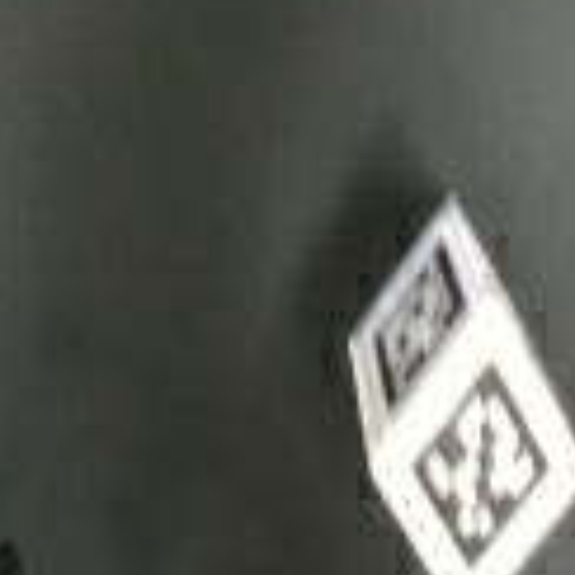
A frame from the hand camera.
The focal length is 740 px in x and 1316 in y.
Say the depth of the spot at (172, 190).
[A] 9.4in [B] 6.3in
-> B
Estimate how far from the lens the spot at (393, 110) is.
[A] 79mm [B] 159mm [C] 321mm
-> B
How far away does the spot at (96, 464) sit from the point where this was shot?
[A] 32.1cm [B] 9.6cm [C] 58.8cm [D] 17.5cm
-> D
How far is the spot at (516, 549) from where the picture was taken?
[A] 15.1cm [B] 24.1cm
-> A
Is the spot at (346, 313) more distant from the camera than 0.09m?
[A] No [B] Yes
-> B
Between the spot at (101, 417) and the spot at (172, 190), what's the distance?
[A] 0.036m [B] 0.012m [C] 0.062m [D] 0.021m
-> A
